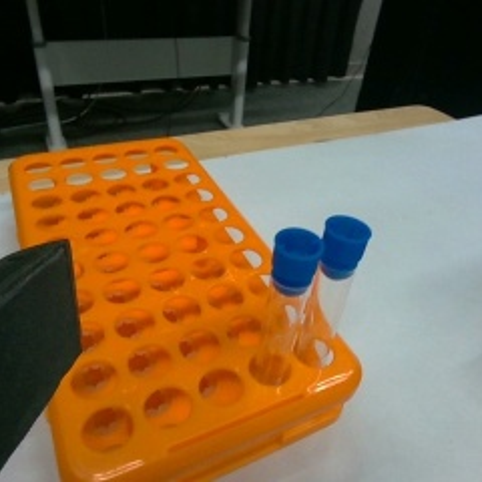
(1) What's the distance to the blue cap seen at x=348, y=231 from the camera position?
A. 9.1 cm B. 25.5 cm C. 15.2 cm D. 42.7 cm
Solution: C
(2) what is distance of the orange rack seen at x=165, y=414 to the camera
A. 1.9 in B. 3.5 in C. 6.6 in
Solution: C
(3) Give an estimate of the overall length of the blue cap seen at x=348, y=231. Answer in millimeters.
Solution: 22 mm
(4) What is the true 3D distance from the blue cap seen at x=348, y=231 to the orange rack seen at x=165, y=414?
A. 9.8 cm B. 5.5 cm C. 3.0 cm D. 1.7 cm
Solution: A
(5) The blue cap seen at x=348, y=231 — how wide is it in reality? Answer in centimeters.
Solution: 1.4 cm
